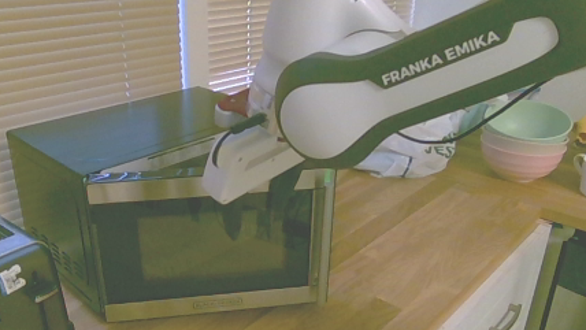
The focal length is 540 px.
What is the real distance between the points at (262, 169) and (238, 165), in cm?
5.2
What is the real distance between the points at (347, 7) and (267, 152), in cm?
18.3
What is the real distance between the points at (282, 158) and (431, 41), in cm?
28.5
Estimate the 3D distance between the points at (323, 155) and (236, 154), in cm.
13.7
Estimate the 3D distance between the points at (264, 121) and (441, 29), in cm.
23.9
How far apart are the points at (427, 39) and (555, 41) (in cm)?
7.6
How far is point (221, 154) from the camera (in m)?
0.563
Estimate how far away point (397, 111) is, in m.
0.402
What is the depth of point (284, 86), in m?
0.455
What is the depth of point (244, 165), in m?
0.581
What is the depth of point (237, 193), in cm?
60.9
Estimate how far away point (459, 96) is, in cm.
37.5
